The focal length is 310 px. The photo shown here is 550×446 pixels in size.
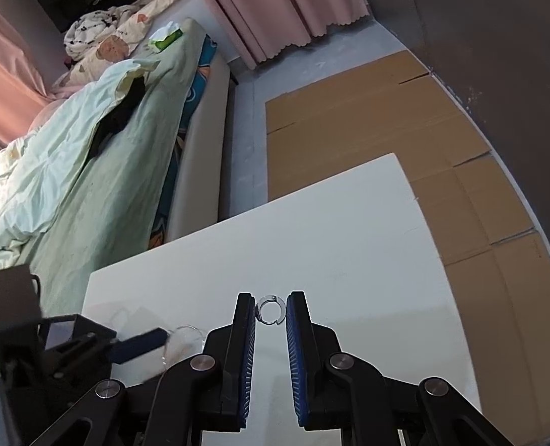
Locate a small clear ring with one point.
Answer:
(270,309)

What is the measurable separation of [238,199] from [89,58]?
1.373 m

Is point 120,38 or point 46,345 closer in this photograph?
point 46,345

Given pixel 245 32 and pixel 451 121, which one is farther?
pixel 245 32

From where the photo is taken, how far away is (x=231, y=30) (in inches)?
50.14

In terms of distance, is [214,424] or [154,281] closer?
[214,424]

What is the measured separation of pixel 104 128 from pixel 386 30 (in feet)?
4.258

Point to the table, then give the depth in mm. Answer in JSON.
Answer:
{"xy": [339, 231], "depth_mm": 250}

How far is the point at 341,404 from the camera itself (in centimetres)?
6.5

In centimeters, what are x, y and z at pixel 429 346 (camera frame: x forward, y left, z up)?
(16.8, -9.8, -7.8)

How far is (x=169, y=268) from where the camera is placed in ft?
1.066

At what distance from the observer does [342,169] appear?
88.1 centimetres

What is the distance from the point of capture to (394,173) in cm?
25.1

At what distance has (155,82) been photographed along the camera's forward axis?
0.804 m

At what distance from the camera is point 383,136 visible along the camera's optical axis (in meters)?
0.876

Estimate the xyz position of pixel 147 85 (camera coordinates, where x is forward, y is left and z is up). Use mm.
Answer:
(791, 372, 405)

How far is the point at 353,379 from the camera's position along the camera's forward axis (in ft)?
0.224

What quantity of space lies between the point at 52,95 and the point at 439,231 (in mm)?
2081

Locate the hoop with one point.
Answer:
[183, 339]

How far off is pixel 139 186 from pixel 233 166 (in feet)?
1.893
